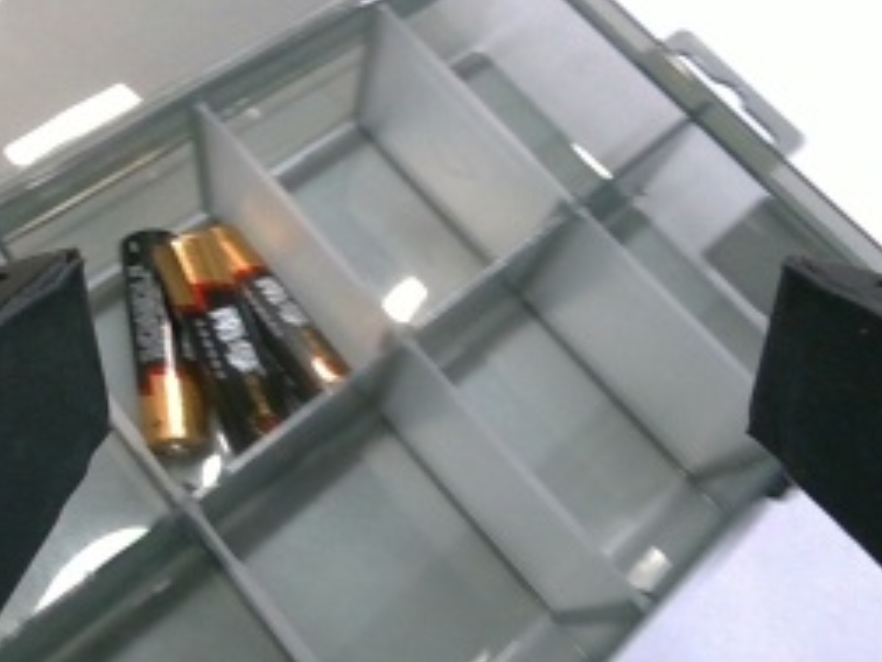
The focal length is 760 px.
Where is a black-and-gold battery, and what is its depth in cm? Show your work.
Location: (169, 401)
Edges: (149, 231), (177, 453)
Span in pixels = sqrt((177 - 149)**2 + (453 - 231)**2) = 224 px
Physical span ~ 4.9 cm
Depth = focal length * physical span / span in pixels = 760 * 4.9 / 224 = 16.6 cm
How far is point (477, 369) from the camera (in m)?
0.18
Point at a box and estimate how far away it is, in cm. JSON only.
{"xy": [330, 604], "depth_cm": 15.9}
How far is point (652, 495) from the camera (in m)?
0.18
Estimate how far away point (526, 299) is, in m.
0.19
